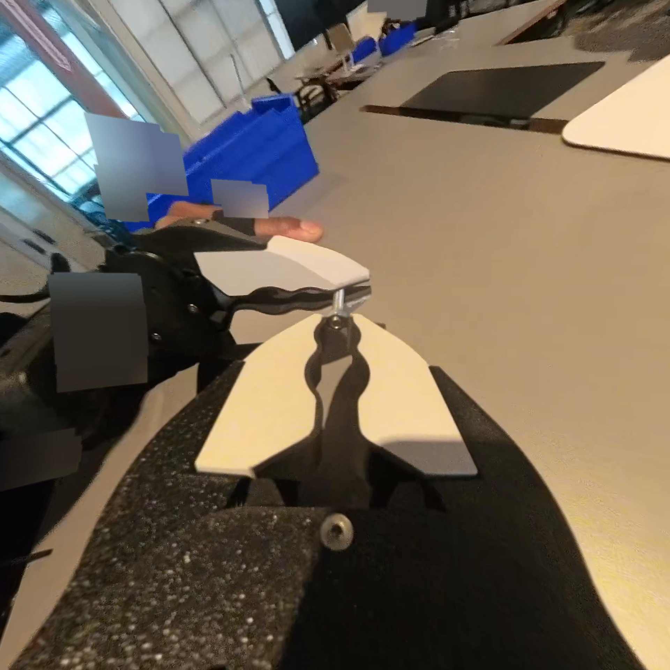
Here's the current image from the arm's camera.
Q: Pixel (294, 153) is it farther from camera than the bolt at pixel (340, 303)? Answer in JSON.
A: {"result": true}
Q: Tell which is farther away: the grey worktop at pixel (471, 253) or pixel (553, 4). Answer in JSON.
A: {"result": "pixel (553, 4)"}
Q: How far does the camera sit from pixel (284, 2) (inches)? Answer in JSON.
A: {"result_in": 148.1}
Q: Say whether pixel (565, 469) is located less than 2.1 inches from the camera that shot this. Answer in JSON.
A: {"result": false}
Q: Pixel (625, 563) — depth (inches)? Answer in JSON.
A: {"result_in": 4.0}
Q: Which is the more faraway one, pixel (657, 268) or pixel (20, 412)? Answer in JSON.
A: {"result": "pixel (657, 268)"}
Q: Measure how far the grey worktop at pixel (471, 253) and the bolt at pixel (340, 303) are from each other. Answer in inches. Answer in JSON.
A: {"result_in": 5.2}
